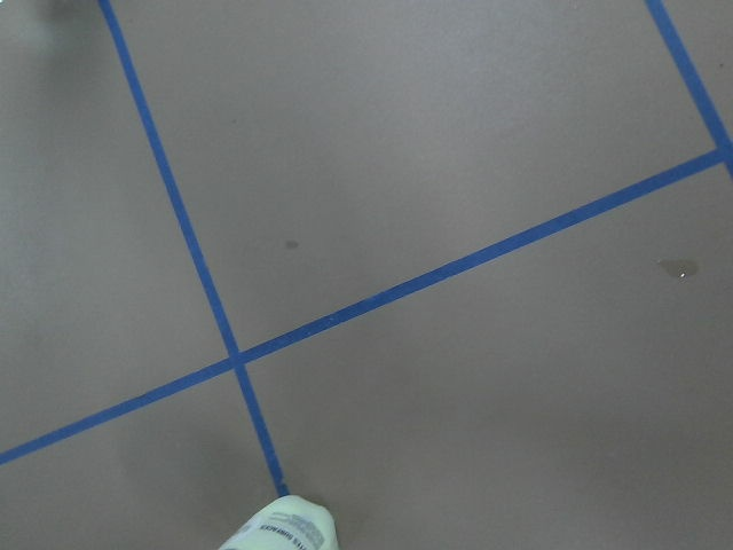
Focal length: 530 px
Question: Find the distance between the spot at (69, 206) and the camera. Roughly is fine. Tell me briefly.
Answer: 474 mm or so.

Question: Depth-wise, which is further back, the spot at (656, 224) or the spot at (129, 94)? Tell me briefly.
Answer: That's the spot at (129, 94).

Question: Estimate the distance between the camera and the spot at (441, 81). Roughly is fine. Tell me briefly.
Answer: Estimated at 405 mm.

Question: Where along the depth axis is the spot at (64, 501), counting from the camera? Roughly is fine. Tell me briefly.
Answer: Depth: 464 mm.

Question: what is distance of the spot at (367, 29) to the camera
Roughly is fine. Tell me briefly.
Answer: I'd estimate 420 mm.

